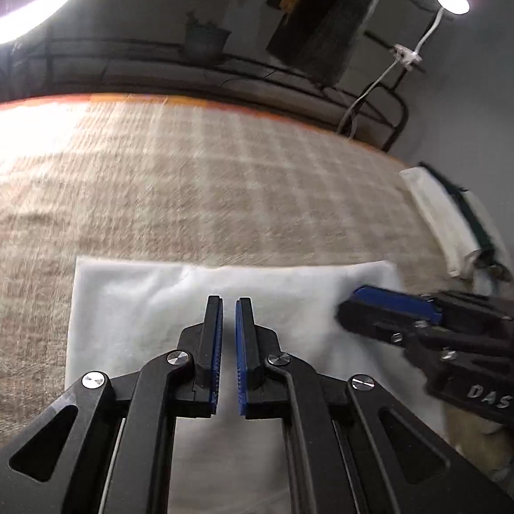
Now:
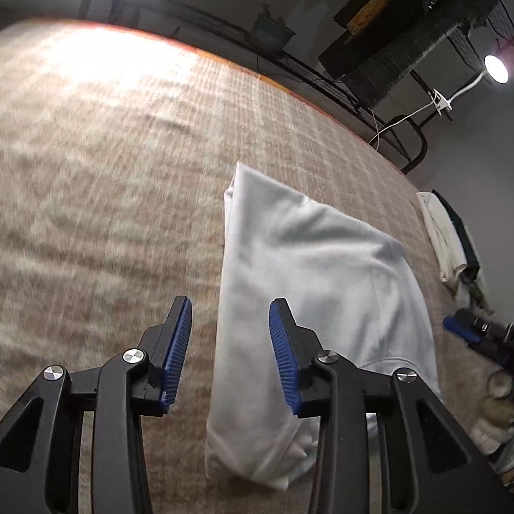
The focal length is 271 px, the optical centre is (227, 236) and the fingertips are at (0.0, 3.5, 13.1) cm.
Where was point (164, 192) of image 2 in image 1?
[20, 312]
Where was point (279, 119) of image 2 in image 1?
[182, 149]
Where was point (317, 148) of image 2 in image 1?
[238, 169]
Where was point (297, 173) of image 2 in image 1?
[197, 222]
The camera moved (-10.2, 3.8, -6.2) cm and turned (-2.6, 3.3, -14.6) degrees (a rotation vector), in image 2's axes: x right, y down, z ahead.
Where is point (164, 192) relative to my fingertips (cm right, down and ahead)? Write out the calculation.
In image 1: (20, 312)
Lens distortion: too large to triangulate
Estimated depth ≈ 18.5 cm
Right of the camera = (x - centre x) · depth / focal length = (164 - 227) · 18.5 / 271 = -4.3 cm
Down from the camera = (y - centre y) · depth / focal length = (192 - 236) · 18.5 / 271 = -3.0 cm
Offset = (right, down, depth) - fingertips = (-4.3, -3.0, 18.5) - (0.0, 3.5, 13.1) = (-4.3, -6.5, 5.4) cm
Between the fingers? no
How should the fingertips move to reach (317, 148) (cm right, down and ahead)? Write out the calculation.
In image 1: (238, 169)
Lens distortion: too large to triangulate
Estimated depth ≈ 31.9 cm
Right of the camera ≈ 11.5 cm
Down from the camera ≈ -11.2 cm
Offset = (right, down, depth) - fingertips = (11.5, -11.2, 31.9) - (0.0, 3.5, 13.1) = (11.5, -14.7, 18.8) cm
Between the fingers? no
